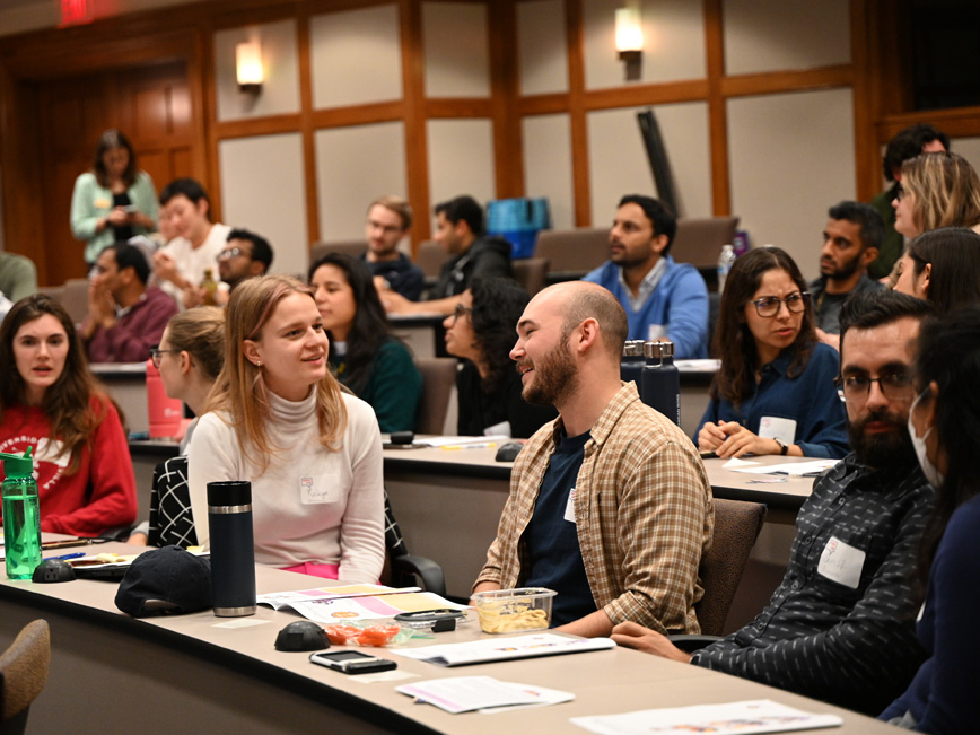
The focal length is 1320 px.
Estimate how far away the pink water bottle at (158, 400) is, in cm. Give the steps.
Edges: (150, 360), (155, 438)
True size ≈ 28.5 cm
Size in the image = sqrt((155 - 150)^2 + (438 - 360)^2) = 78 px
Depth = focal length * true size / size in the image = 1320 * 28.5 / 78 = 482.3 cm
